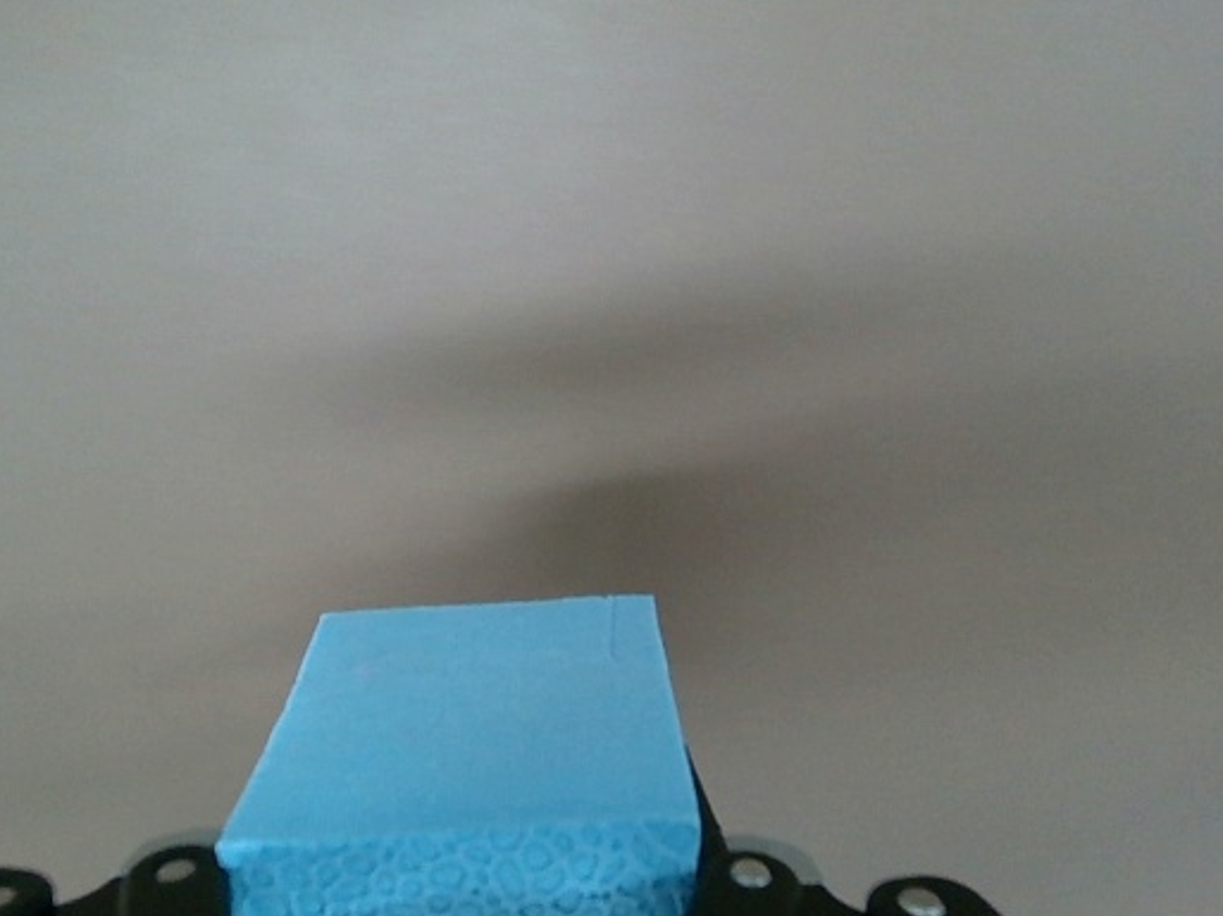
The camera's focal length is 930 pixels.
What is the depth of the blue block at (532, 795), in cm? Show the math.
Actual size ≈ 6.3 cm
Edge pixels: (241, 795), (694, 795)
Size in pixels = 694 - 241 = 453 px
Distance = focal length × actual size / size in pixels = 930 × 6.3 / 453 = 12.9 cm
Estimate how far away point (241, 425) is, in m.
0.304
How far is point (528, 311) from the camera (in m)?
0.297
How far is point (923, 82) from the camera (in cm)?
28.1
